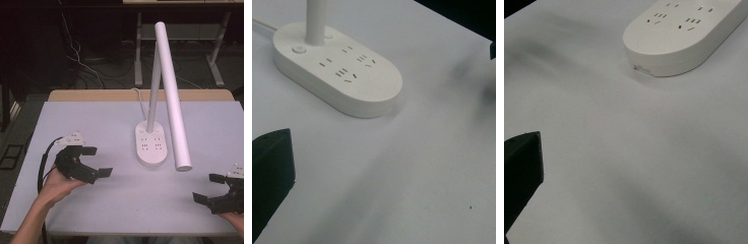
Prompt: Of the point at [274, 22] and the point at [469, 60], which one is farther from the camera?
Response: the point at [469, 60]

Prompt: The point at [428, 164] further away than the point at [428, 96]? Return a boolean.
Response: false

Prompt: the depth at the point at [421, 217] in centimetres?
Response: 20.7 cm

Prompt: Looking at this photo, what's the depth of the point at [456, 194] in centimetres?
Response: 23.2 cm

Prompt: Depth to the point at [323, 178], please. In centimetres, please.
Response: 20.8 cm

